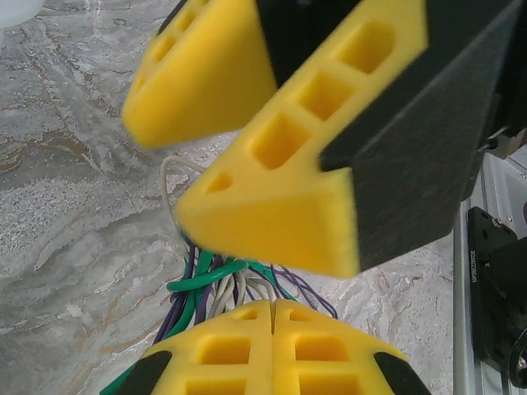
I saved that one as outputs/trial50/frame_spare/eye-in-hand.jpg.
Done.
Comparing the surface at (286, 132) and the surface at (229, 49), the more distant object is the surface at (229, 49).
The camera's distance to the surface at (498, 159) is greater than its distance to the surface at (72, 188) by 316 millimetres.
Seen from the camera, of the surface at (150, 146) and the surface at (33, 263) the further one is the surface at (33, 263).
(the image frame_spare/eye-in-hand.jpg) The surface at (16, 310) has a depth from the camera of 170 millimetres.
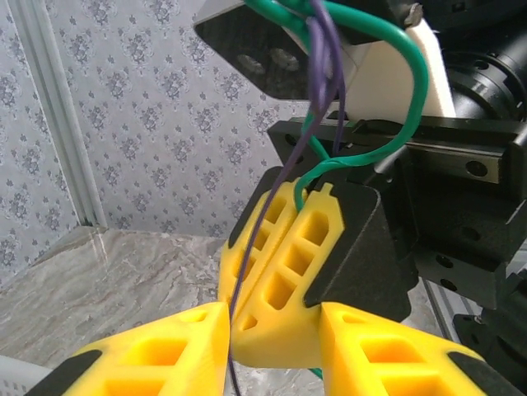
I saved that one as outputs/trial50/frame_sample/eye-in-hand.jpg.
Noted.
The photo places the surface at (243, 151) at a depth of 650 millimetres.
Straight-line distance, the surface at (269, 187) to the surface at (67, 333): 481 millimetres.
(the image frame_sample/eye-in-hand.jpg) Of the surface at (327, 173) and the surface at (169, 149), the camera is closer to the surface at (327, 173).
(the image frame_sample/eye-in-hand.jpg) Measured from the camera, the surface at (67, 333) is 458 millimetres away.
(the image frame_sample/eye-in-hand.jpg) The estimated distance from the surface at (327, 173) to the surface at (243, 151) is 550 millimetres.
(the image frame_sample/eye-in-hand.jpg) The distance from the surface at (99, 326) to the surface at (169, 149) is 355 millimetres.
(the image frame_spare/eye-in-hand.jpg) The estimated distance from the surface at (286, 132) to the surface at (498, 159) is 610 millimetres.
